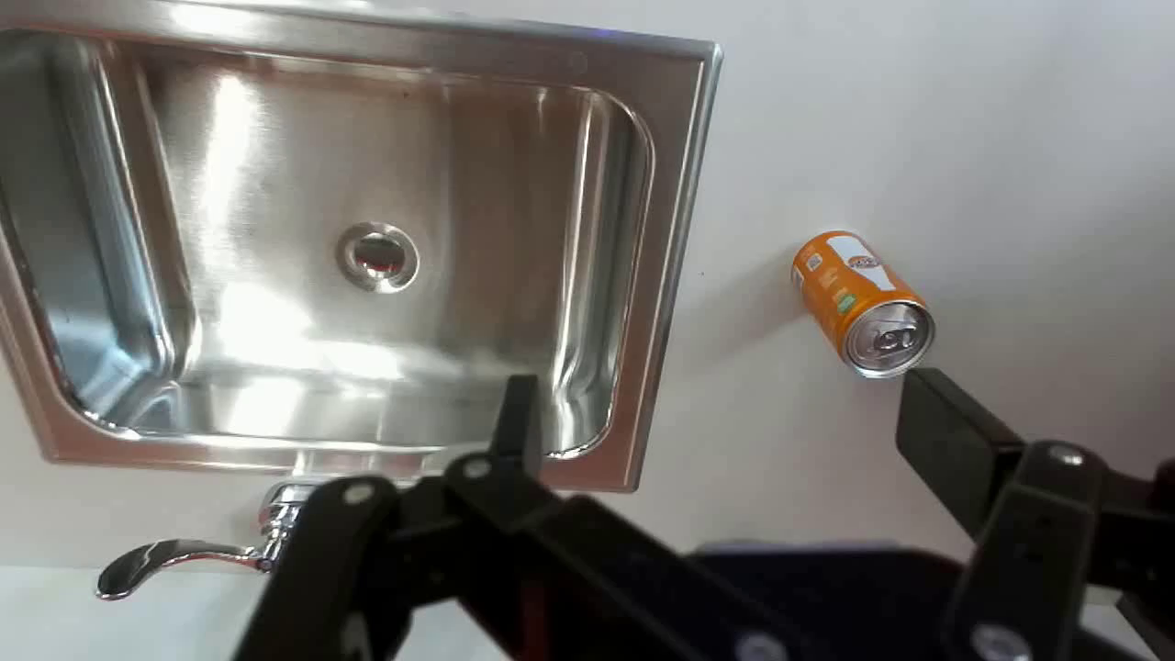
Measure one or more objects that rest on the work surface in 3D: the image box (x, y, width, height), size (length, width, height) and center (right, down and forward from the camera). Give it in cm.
1. orange soda can: [791, 230, 143, 148], [5.9, 5.3, 10.1], [17.2, -2.4, 43.5] cm

